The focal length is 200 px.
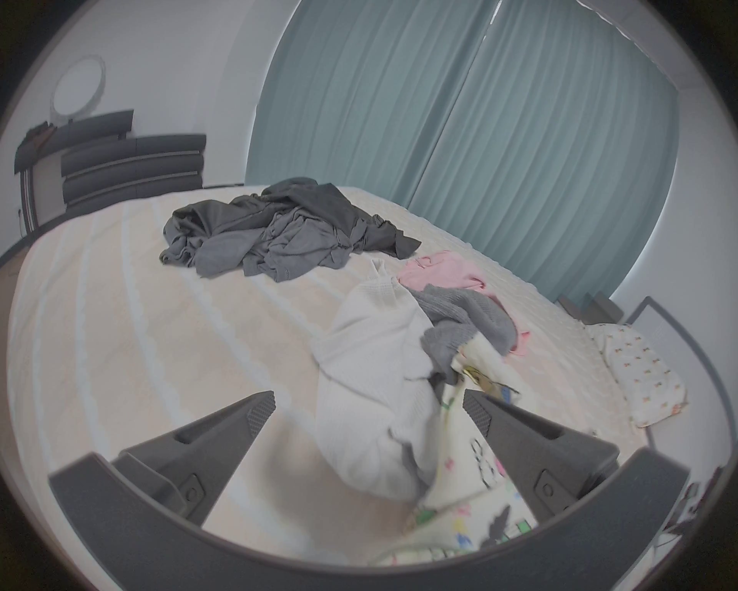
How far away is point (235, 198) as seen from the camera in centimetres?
27.6

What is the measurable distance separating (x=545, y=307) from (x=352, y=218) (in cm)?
91.3

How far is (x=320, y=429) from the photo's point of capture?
140 millimetres

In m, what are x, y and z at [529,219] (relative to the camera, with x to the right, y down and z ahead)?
(0.991, -0.465, 0.966)

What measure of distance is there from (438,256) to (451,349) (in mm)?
232

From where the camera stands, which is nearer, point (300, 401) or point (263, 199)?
point (300, 401)

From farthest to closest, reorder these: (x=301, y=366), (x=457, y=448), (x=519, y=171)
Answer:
(x=519, y=171) → (x=301, y=366) → (x=457, y=448)

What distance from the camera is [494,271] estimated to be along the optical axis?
2.482 ft

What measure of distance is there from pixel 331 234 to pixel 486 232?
1.158 meters

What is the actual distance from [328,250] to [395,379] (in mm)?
249

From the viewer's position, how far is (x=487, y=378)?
0.417 feet

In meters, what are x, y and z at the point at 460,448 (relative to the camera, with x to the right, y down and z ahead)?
(0.059, 0.099, 0.101)

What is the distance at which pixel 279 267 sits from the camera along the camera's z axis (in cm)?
26.6

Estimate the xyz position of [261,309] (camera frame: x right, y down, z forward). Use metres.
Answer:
(-0.124, 0.017, 0.214)

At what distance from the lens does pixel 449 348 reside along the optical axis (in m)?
0.177

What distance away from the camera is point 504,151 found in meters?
0.858

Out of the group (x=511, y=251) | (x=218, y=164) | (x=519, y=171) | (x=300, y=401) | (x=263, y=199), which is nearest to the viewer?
(x=300, y=401)

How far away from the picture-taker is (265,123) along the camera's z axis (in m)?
1.316

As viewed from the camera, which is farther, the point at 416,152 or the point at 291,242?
the point at 416,152

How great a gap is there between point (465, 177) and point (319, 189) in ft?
3.566

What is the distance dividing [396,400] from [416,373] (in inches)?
1.55

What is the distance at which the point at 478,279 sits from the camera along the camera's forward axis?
33.6 centimetres
